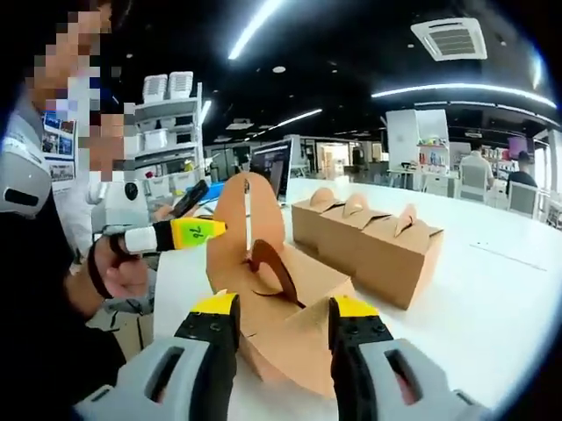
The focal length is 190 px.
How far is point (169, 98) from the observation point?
5.260 ft

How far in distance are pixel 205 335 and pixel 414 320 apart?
0.22m

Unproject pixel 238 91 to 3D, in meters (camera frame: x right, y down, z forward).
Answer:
(-0.979, -2.568, 3.273)

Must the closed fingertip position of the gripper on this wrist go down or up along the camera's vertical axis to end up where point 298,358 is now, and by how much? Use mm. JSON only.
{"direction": "down", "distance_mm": 48}

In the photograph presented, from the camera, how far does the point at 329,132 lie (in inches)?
203.00

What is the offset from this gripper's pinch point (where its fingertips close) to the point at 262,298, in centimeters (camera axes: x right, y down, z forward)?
(-2.9, 1.3, 0.5)

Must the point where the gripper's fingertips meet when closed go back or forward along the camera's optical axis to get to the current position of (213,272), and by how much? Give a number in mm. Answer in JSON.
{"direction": "forward", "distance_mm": 39}

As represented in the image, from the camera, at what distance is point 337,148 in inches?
206.94

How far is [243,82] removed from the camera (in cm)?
289.4

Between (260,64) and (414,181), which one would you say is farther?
(414,181)

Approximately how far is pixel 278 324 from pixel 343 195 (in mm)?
812

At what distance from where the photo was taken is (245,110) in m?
4.36

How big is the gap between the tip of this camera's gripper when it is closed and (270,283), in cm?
3.4

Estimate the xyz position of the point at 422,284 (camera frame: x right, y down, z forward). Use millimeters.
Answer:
(177, 94, 174)

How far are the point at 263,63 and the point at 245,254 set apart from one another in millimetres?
3278

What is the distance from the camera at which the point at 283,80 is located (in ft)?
9.62

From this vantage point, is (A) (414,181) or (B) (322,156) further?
(B) (322,156)

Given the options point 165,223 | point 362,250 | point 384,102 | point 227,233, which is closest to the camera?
point 165,223

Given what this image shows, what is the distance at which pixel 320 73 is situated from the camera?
2634 millimetres

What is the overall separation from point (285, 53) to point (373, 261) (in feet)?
10.06

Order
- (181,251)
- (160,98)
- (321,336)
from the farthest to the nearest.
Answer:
(160,98)
(181,251)
(321,336)

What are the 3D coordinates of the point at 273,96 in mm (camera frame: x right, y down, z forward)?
(-245, -2660, 3661)

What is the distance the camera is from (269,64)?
2345 millimetres

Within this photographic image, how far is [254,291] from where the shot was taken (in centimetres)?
14.1

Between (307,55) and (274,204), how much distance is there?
10.132 ft

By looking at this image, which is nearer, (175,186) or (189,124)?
(175,186)

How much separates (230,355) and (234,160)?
6051mm
